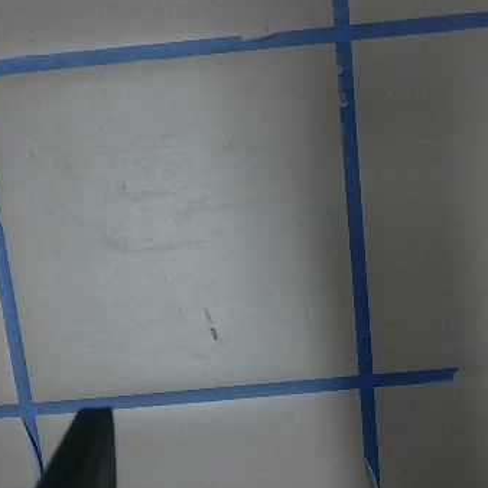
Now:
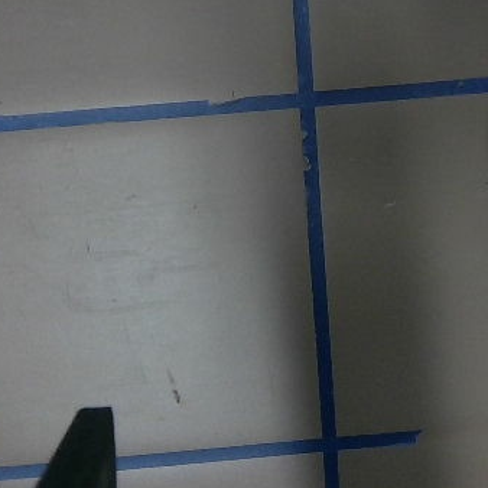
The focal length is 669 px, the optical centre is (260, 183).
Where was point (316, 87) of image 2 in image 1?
[353, 20]
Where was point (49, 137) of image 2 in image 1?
[82, 76]
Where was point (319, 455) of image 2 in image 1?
[356, 392]
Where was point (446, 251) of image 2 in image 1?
[486, 189]
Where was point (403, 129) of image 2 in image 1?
[443, 62]
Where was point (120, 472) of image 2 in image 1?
[160, 408]
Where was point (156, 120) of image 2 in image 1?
[189, 57]
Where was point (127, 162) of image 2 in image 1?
[161, 100]
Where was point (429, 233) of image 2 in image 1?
[469, 169]
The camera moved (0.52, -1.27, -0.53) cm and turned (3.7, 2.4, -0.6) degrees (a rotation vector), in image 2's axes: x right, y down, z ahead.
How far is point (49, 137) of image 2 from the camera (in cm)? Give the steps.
Match in image 1: (82, 76)
Lens distortion: small
Without the rotation = (82, 76) rotated by (-3.7, -2.4, 0.6) degrees = (54, 117)
Disparity in y = 117 - 137 = -20 px
Pixels from centre = 117 - 183 = -66 px
Depth = (focal length * move down - pixels from centre * move ahead) / disparity = (669 * (-1.27) - (-66) * (-0.53)) / (-20) = (-849.63 - 34.98) / (-20) = -884.61 / (-20) = 44.2 cm
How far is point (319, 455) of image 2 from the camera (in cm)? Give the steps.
Match in image 1: (356, 392)
Lens distortion: small
Without the rotation = (356, 392) rotated by (-3.7, -2.4, 0.6) degrees = (327, 440)
Disparity in y = 440 - 455 = -15 px
Pixels from centre = 440 - 183 = 257 px
Depth = (focal length * move down - pixels from centre * move ahead) / disparity = (669 * (-1.27) - 257 * (-0.53)) / (-15) = (-849.63 - (-136.21)) / (-15) = -713.42 / (-15) = 47.6 cm
